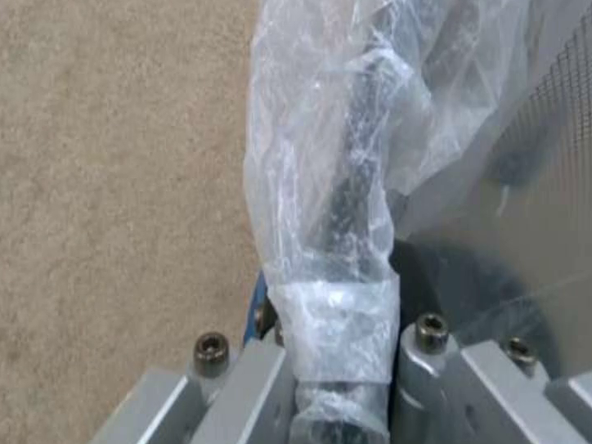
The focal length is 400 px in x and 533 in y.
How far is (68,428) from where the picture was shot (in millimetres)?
272

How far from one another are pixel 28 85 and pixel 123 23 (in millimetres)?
87

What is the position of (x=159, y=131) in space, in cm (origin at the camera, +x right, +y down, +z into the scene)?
(-11.2, -5.6, 33.4)

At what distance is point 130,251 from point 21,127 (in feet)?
0.408

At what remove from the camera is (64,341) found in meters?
0.285

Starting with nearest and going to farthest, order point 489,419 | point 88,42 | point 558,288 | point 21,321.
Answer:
point 489,419
point 558,288
point 21,321
point 88,42

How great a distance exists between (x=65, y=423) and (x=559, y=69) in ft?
1.099

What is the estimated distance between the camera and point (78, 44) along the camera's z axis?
34.8 cm

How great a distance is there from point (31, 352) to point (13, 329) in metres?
0.019

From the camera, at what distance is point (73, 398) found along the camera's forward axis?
0.908 ft

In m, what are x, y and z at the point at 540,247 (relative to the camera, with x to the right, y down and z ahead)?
(0.139, 0.011, 0.223)

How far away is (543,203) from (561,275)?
0.105 ft

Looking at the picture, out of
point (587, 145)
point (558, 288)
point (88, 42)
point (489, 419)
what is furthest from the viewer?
point (88, 42)

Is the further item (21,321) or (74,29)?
(74,29)

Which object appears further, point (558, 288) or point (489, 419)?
point (558, 288)

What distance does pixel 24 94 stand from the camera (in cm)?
33.4

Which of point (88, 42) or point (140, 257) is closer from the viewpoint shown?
point (140, 257)

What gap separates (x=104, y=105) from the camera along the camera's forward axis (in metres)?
0.333

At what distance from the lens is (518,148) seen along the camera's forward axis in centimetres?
21.3

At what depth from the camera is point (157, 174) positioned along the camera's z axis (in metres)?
0.323

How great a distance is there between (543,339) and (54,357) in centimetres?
32.1

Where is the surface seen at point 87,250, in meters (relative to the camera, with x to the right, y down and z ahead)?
(-0.155, 0.016, 0.300)

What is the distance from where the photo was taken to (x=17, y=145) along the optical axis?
322 mm
